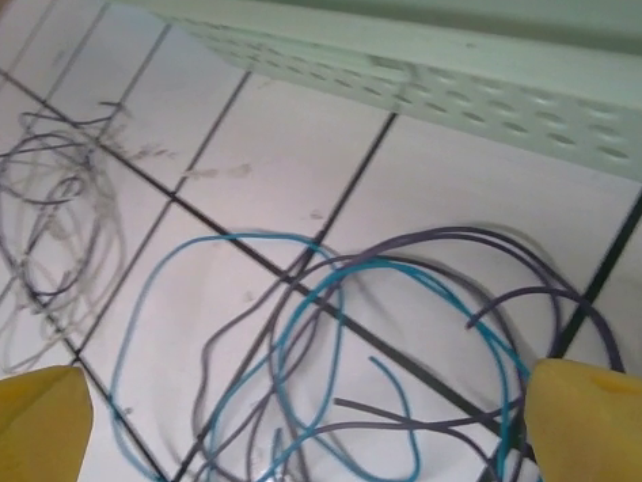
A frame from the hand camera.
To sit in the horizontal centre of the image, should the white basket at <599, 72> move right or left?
left

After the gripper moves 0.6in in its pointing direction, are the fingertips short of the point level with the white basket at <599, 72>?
Yes.

